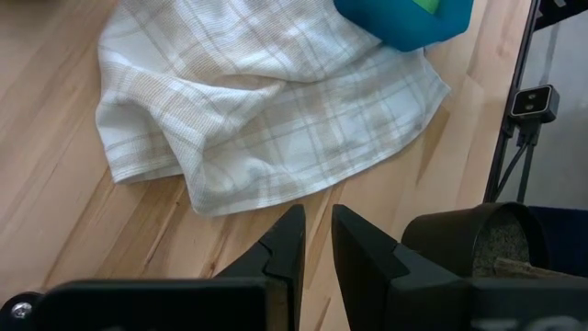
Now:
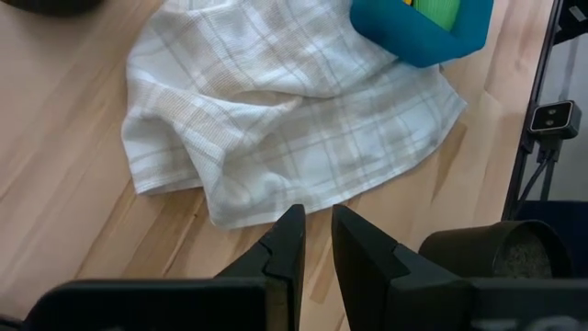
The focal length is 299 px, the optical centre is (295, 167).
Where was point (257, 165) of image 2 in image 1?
[239, 150]
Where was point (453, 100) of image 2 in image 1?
[437, 85]
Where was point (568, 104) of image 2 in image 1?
[547, 88]
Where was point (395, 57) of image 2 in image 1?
[379, 40]
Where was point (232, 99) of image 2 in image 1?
[212, 83]
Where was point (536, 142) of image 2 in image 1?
[516, 127]
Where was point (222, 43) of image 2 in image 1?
[201, 25]
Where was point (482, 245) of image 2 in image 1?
[464, 228]
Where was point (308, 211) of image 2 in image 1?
[294, 199]
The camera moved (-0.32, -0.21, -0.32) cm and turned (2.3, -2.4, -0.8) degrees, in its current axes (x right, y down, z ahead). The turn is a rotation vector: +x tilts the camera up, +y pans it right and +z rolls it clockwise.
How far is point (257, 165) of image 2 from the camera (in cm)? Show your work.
Same point in image 1: (239, 150)
Lens distortion: small
Without the rotation = (239, 150) rotated by (-2.3, 2.4, 0.8) degrees = (252, 161)
Parallax in x = 252 - 257 = -5 px, too small to triangulate
Estimated depth ≈ 24.9 cm
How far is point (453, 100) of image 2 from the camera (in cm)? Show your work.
Same point in image 1: (437, 85)
Lens distortion: small
Without the rotation = (437, 85) rotated by (-2.3, 2.4, 0.8) degrees = (452, 98)
Parallax in y = 98 - 100 = -2 px, too small to triangulate
Estimated depth ≈ 37.9 cm
